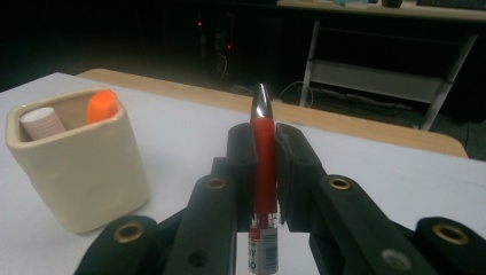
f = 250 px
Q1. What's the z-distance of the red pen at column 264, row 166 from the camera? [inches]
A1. 3.7in

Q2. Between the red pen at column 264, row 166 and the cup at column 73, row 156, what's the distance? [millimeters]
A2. 163mm

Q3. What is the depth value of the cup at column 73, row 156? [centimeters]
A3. 18.6cm

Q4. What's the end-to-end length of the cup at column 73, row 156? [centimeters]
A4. 12.5cm

